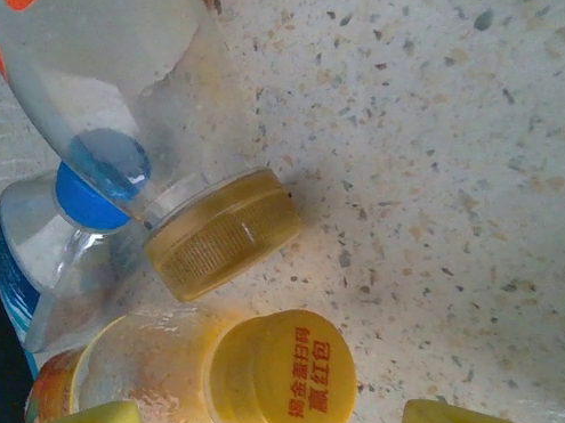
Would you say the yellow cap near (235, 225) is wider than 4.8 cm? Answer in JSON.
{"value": false}
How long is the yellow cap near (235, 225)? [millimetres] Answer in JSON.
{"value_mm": 39}
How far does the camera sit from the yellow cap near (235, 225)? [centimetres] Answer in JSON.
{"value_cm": 10.3}
